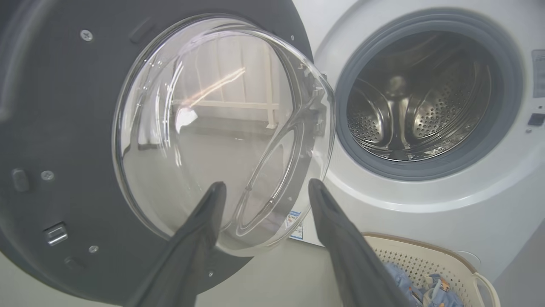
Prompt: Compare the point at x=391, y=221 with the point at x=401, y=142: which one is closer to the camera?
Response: the point at x=391, y=221

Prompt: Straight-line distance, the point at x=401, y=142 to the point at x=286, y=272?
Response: 22.2 inches

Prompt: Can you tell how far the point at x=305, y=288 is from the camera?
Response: 20.9 inches

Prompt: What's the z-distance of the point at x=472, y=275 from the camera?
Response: 16.3 inches

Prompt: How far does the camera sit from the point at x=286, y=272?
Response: 22.4 inches

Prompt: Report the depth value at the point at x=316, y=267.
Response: 22.8 inches

